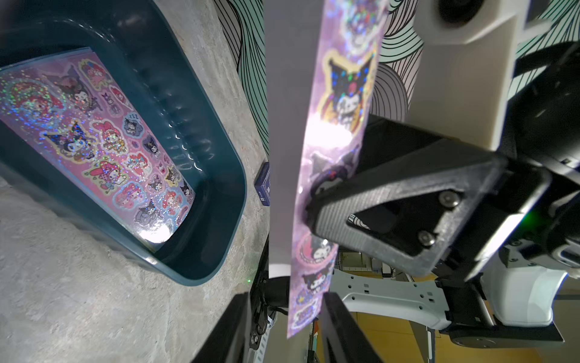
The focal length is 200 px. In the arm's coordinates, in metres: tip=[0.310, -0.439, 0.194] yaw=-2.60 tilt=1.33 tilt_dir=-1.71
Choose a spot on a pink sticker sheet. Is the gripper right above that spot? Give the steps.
Pink sticker sheet: pixel (65, 106)
Going straight down, the gripper lands at: (66, 290)
Offset right in the picture: about -0.048 m
Offset up in the picture: about 0.124 m
Picture right, in the arm's axes = (cos(yaw), sin(yaw)) = (cos(-2.60), sin(-2.60)) = (-0.857, -0.516)
Picture up, in the arm's axes = (-sin(yaw), cos(yaw)) = (0.516, -0.857)
Move = offset right * picture right + offset up * picture up = -0.048 * (-0.857, -0.516) + 0.124 * (0.516, -0.857) = (0.105, -0.082) m
New position = tip + move = (0.310, -0.439) + (0.105, -0.082) = (0.415, -0.521) m
Length of the move = sqrt(0.105^2 + (-0.082)^2) = 0.133 m
Lined up (within 0.02 m)? 0.133 >= 0.02, so no
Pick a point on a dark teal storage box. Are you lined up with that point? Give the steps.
Dark teal storage box: pixel (124, 28)
Going straight down, the gripper lands at: (66, 290)
Offset right in the picture: about -0.042 m (measured in the arm's xy plane; from this camera angle, the point appears right of the landing spot)
Offset up in the picture: about 0.208 m
Picture right, in the arm's axes = (cos(yaw), sin(yaw)) = (cos(-2.60), sin(-2.60)) = (-0.857, -0.516)
Picture up, in the arm's axes = (-sin(yaw), cos(yaw)) = (0.516, -0.857)
Move = offset right * picture right + offset up * picture up = -0.042 * (-0.857, -0.516) + 0.208 * (0.516, -0.857) = (0.143, -0.157) m
New position = tip + move = (0.310, -0.439) + (0.143, -0.157) = (0.453, -0.596) m
Length of the move = sqrt(0.143^2 + (-0.157)^2) = 0.212 m
Lined up (within 0.02 m)? 0.212 >= 0.02, so no
